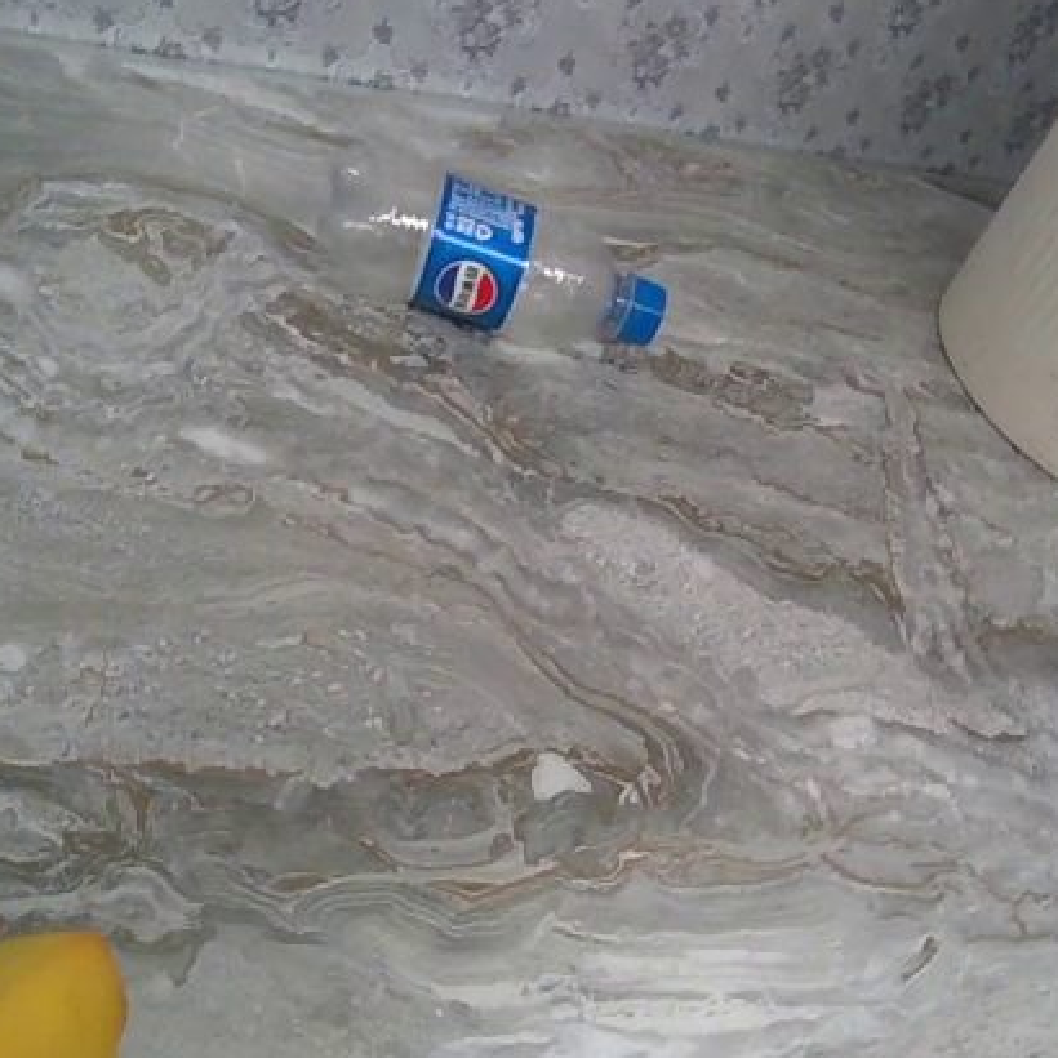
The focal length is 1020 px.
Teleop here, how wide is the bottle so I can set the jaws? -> 5.7 centimeters.
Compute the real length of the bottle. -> 15.4 centimeters.
